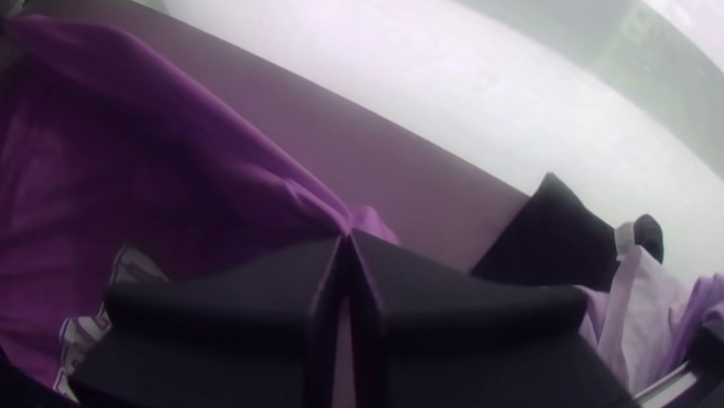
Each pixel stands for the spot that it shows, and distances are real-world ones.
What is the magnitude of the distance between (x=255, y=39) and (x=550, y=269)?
1.473 ft

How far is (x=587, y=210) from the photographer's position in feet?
0.78

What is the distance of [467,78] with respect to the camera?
0.31 meters

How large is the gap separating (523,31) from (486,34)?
1.44 inches

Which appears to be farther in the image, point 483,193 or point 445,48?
point 445,48

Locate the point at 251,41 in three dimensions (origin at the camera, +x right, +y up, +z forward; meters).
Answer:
(-0.158, 0.227, 0.425)

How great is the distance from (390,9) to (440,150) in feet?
0.53

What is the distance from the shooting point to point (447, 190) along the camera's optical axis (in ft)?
0.81

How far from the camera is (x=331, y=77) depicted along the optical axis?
39.6 centimetres

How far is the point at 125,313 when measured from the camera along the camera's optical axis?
3.7 cm

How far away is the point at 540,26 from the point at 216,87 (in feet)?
0.95

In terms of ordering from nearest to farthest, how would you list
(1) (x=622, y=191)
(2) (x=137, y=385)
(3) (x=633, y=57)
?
(2) (x=137, y=385)
(3) (x=633, y=57)
(1) (x=622, y=191)

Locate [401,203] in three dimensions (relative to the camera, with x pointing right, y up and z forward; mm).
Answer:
(28, 0, 243)

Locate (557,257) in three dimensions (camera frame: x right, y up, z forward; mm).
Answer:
(146, -45, 224)

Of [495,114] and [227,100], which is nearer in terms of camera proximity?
[227,100]

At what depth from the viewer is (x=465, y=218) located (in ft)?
0.79

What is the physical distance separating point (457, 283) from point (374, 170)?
0.20 metres

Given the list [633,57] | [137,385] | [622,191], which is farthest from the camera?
[622,191]

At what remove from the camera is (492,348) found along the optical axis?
0.04 meters

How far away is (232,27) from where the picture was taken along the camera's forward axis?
0.43 metres

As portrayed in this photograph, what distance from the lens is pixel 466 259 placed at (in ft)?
0.76

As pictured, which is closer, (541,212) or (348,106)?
(541,212)

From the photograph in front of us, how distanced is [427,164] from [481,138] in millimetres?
74
